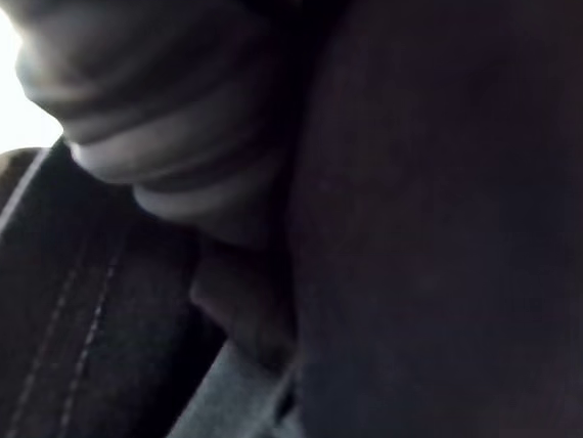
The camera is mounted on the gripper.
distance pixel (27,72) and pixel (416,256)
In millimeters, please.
94 mm
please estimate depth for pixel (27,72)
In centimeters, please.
7.1 cm
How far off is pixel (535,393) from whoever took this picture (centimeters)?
6.0 cm
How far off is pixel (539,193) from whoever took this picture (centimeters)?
6.3 cm
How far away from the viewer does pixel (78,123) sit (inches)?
3.1 in
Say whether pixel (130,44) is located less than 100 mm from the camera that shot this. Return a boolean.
true
